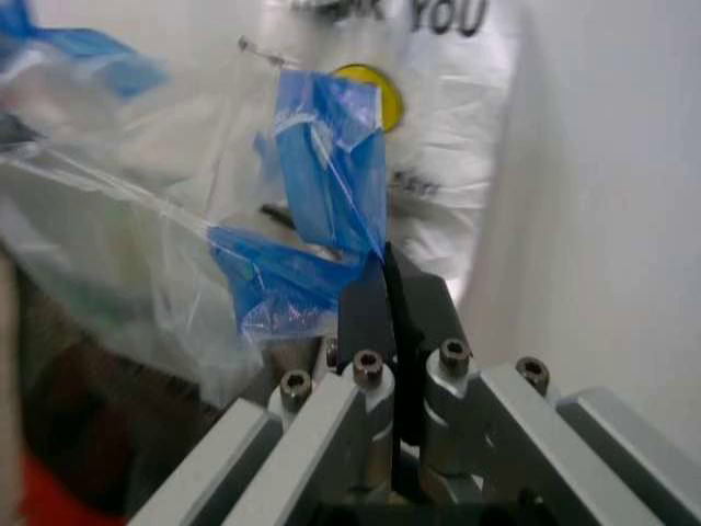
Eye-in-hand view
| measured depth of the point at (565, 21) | 0.368 m |
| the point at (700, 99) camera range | 0.334 m |
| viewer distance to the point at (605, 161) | 0.367 m |
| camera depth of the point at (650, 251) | 0.359 m |
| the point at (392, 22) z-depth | 0.401 m |
